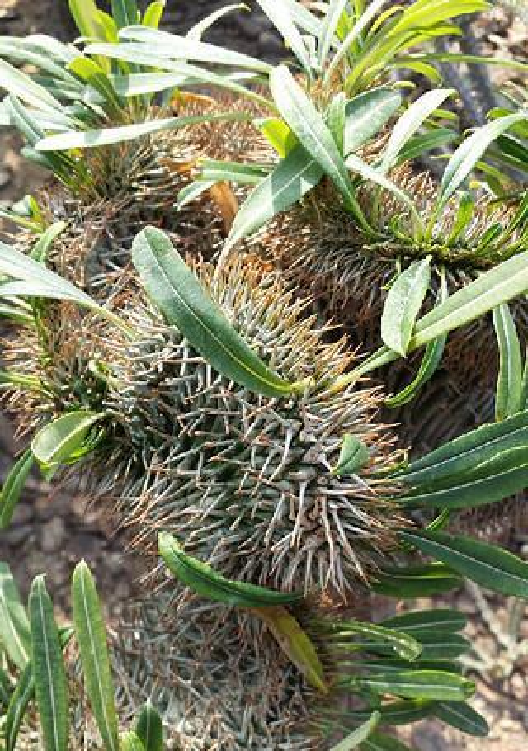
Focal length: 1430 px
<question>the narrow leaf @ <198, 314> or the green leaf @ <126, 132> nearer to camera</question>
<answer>The closer one is the narrow leaf.</answer>
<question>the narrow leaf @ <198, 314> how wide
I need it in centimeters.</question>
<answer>It's about 1.6 centimeters across.</answer>
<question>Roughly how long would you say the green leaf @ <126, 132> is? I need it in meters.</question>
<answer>It measures roughly 0.093 meters.</answer>
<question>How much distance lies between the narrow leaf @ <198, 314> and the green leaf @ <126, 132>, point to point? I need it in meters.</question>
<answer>My estimate is 0.123 meters.</answer>
